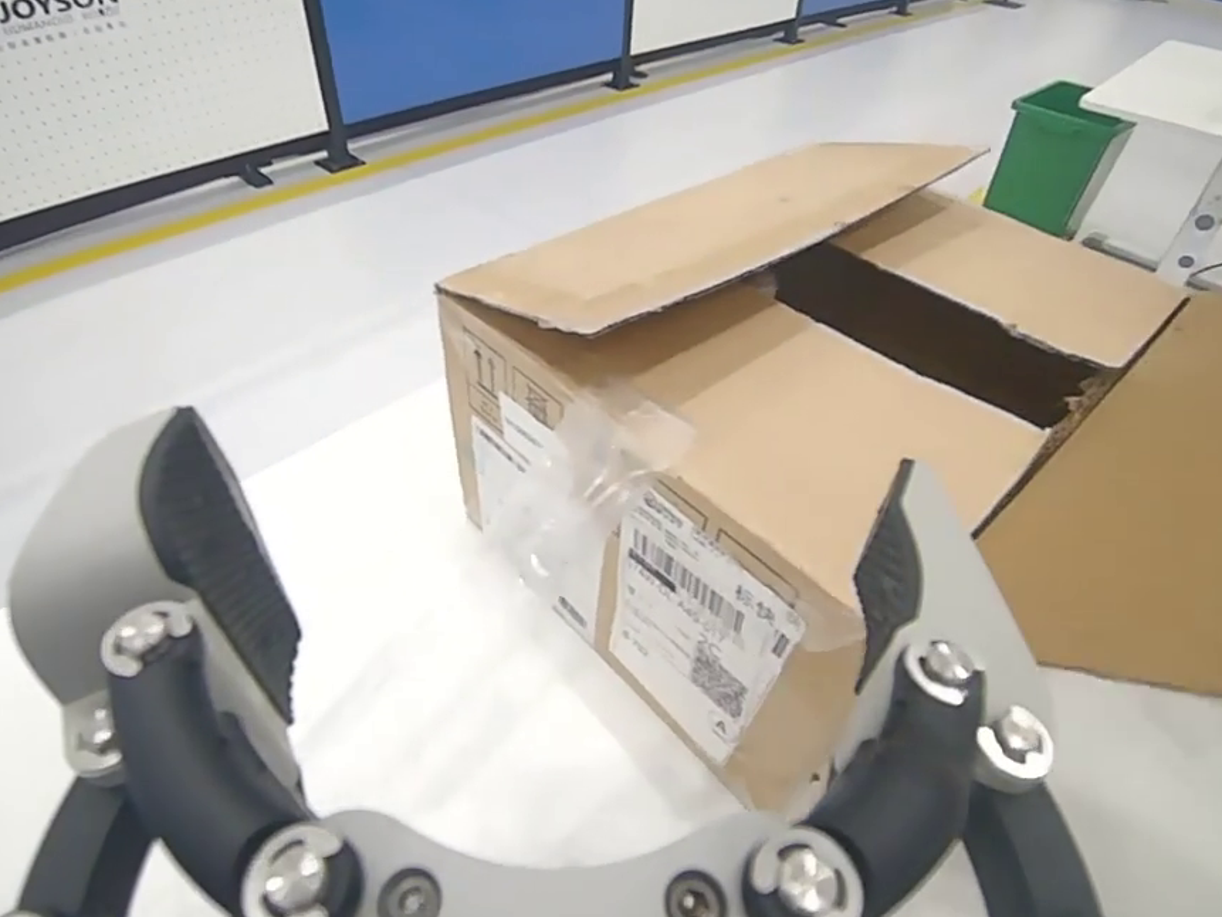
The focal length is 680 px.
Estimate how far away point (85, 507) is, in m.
0.081
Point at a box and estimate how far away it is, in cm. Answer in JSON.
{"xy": [1195, 490], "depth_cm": 21.2}
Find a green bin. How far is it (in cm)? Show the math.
Pixel: (1056, 158)
Endpoints: (1010, 134), (1102, 180)
Size in pixels = sqrt((1102 - 1010)**2 + (180 - 134)**2) = 103 px
Actual size ~ 24.8 cm
Depth = focal length * actual size / size in pixels = 680 * 24.8 / 103 = 163.7 cm
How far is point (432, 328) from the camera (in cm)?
168.9
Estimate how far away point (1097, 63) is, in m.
3.810
